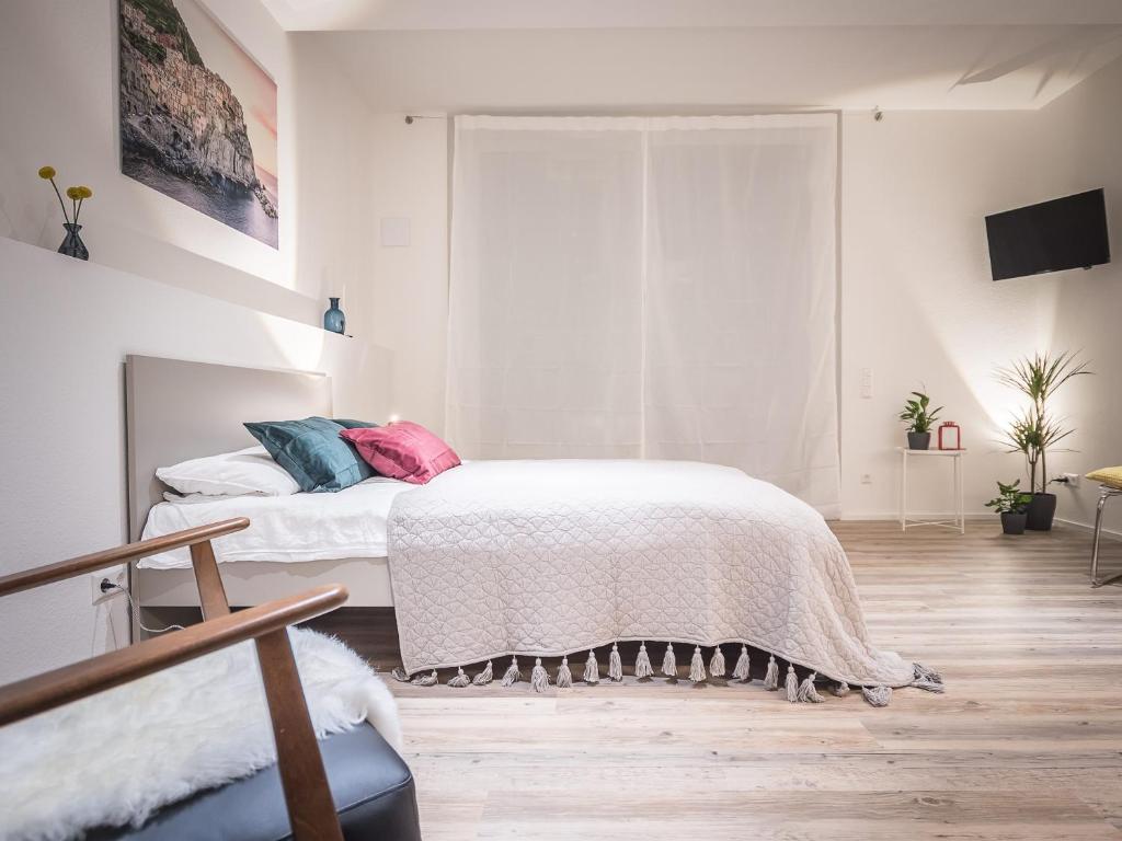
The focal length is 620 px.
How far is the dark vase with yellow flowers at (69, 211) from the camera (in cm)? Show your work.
Opposite edges: (53, 166), (76, 258)
Actual size ≈ 27.3 cm
Apparent size = sqrt((76 - 53)^2 + (258 - 166)^2) = 95 px
Depth = focal length * actual size / apparent size = 620 * 27.3 / 95 = 178.2 cm
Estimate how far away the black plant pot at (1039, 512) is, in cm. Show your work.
Opposite edges: (1041, 492), (1041, 531)
Actual size ≈ 26.9 cm
Apparent size = 531 - 492 = 39 px
Depth = focal length * actual size / apparent size = 620 * 26.9 / 39 = 427.6 cm
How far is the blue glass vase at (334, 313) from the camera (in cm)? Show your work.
Opposite edges: (337, 297), (334, 333)
Actual size ≈ 21.2 cm
Apparent size = sqrt((337 - 334)^2 + (333 - 297)^2) = 36 px
Depth = focal length * actual size / apparent size = 620 * 21.2 / 36 = 365.1 cm
